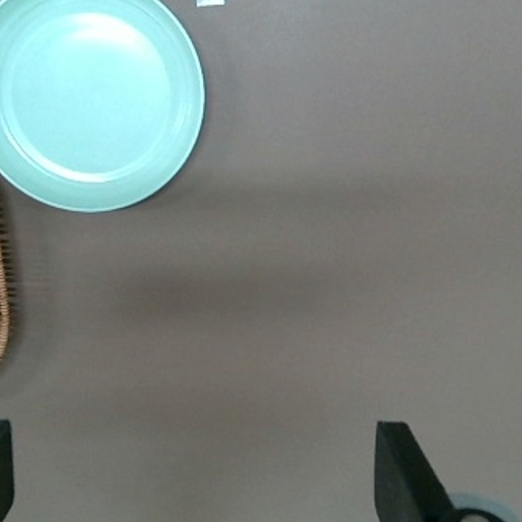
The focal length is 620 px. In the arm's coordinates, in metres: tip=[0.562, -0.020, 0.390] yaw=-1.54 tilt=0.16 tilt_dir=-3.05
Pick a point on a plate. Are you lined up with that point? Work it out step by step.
Plate: at (83, 72)
Going straight down, the gripper lands at: (218, 165)
Gap right in the picture ≈ -0.112 m
Gap up in the picture ≈ 0.084 m
Picture right, in the arm's axes = (cos(yaw), sin(yaw)) = (cos(-1.54), sin(-1.54)) = (0.031, -1.000)
Picture up, in the arm's axes = (-sin(yaw), cos(yaw)) = (1.000, 0.031)
Move = gap right * picture right + gap up * picture up = -0.112 * (0.031, -1.000) + 0.084 * (1.000, 0.031) = (0.081, 0.115) m
Target = tip + move = (0.562, -0.020) + (0.081, 0.115) = (0.643, 0.095) m
Distance to move = sqrt(0.081^2 + 0.115^2) = 0.141 m
Lined up (within 0.02 m)? 0.141 >= 0.02, so no
